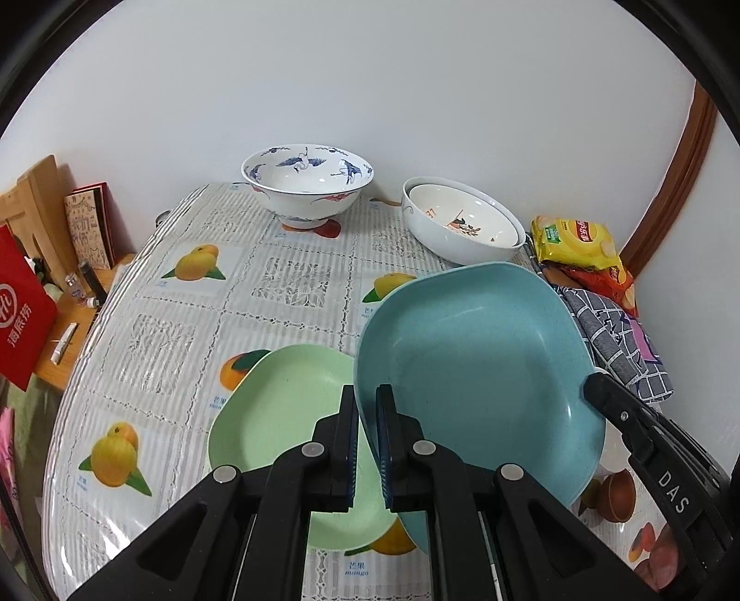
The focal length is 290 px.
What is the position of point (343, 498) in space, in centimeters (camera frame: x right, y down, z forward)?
(-0.6, 4.7, 6.5)

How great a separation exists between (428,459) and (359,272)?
0.924ft

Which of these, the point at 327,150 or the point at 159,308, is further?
the point at 327,150

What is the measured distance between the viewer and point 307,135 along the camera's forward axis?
382 mm

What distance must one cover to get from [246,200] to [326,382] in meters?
0.335

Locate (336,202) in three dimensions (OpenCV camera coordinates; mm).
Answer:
(-35, -142, 317)

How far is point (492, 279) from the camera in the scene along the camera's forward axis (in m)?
0.149

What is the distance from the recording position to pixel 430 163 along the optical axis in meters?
0.419

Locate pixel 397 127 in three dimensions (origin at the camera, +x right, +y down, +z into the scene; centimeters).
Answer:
(5.0, -30.8, 37.4)

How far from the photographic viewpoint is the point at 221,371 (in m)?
0.227

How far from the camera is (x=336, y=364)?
0.747ft

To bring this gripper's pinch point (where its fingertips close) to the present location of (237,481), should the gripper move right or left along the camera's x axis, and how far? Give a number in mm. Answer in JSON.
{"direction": "left", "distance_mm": 34}

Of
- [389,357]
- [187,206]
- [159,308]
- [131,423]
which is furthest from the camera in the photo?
[187,206]

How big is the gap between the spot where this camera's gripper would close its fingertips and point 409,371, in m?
0.025

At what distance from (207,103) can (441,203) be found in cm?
44.3

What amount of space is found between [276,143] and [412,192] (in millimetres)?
241

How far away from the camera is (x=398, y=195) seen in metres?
0.464

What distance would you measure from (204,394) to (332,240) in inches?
9.82

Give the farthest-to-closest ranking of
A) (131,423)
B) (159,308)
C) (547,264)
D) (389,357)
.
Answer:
(547,264) > (159,308) > (131,423) > (389,357)

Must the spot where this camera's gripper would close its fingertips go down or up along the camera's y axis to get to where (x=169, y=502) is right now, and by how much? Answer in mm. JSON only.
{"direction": "down", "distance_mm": 105}

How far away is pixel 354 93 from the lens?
0.330 meters

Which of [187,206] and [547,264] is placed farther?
[547,264]

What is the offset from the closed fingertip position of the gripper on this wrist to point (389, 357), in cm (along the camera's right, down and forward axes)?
(1.2, -1.7, 0.7)

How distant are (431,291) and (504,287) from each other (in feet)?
0.159

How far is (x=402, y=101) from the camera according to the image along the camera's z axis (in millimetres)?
339

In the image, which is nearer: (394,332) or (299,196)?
(394,332)

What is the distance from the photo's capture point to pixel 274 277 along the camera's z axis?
30.7 cm
